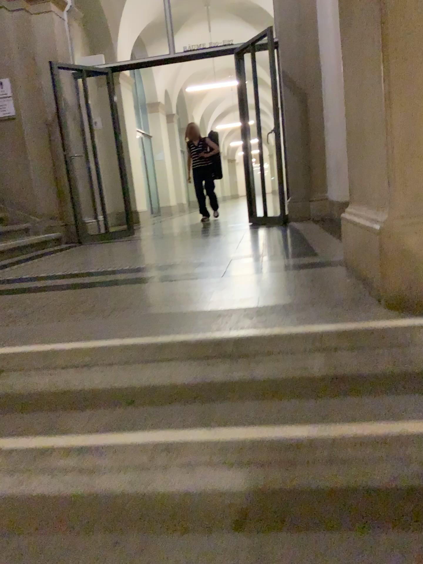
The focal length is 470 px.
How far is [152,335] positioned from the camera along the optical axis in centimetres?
147

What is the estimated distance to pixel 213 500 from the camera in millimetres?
1132

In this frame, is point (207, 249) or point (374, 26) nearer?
point (374, 26)

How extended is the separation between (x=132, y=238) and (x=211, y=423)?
3258 millimetres

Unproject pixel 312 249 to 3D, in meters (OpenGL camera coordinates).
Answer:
(0.60, 0.16, -2.77)

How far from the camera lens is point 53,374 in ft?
4.96

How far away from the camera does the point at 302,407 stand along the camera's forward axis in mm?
1216

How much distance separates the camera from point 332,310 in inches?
58.9

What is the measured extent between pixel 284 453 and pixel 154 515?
338 mm

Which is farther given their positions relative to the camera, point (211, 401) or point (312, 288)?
point (312, 288)

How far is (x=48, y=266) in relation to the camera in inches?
131

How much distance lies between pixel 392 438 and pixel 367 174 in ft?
3.65

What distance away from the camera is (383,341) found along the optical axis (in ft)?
4.59

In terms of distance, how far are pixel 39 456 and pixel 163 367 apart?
42 centimetres

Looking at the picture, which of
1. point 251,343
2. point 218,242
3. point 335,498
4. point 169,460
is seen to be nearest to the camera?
point 335,498

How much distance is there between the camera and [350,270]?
2.04 metres

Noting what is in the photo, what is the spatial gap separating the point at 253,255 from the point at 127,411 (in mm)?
1611

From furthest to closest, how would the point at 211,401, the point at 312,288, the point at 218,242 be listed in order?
1. the point at 218,242
2. the point at 312,288
3. the point at 211,401

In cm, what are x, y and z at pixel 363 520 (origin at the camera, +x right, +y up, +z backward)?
(33, -53, -102)

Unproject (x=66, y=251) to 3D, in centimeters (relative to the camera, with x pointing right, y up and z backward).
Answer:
(-123, 21, -399)

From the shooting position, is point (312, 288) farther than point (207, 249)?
No

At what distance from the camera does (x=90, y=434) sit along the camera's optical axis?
120 cm

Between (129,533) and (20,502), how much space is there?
35 centimetres
